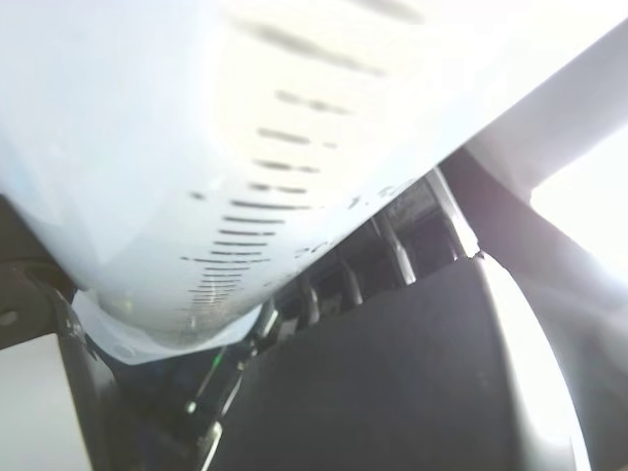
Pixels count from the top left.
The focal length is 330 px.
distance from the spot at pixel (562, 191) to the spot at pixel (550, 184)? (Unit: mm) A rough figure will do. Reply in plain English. Straight-line distance, the spot at pixel (562, 191) to the spot at pixel (550, 184): 19 millimeters.
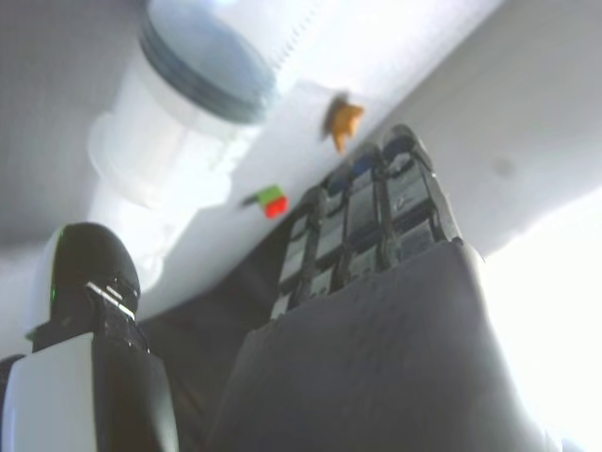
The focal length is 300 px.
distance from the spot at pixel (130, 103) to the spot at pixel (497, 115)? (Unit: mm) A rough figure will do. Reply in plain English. Straight-line distance, the spot at pixel (130, 103) to the spot at pixel (497, 115): 515 millimeters.
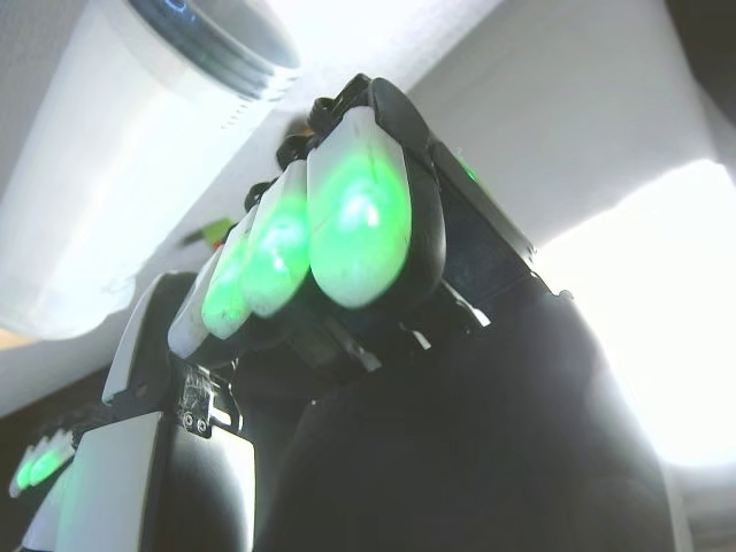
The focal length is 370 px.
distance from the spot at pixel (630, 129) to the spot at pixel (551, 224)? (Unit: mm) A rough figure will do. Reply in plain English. Straight-line distance, the spot at pixel (630, 129) to the spot at pixel (551, 224): 158 millimeters.
